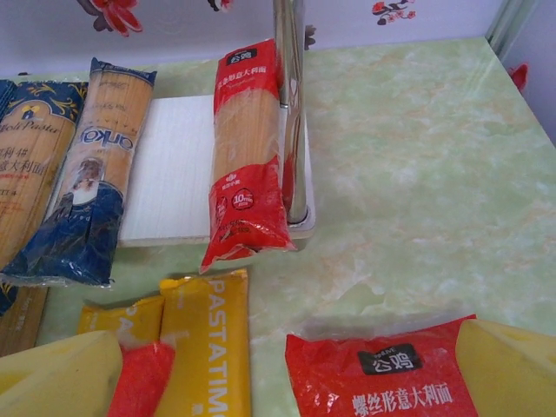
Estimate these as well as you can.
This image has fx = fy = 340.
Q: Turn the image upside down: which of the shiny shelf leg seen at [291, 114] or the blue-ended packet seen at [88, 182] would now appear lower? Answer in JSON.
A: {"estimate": "the shiny shelf leg"}
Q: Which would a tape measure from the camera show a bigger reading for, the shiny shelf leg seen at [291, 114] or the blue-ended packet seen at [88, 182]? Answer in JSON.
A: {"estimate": "the blue-ended packet"}
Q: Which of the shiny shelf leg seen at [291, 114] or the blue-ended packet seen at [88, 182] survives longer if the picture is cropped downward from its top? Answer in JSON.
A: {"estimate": "the blue-ended packet"}
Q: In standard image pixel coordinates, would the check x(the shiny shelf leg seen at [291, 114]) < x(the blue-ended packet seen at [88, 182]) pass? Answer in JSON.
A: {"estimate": "no"}
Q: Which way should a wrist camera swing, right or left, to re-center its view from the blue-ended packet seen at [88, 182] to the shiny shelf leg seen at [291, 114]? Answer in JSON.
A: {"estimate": "right"}
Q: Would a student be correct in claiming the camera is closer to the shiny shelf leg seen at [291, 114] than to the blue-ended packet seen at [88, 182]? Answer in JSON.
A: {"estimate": "yes"}
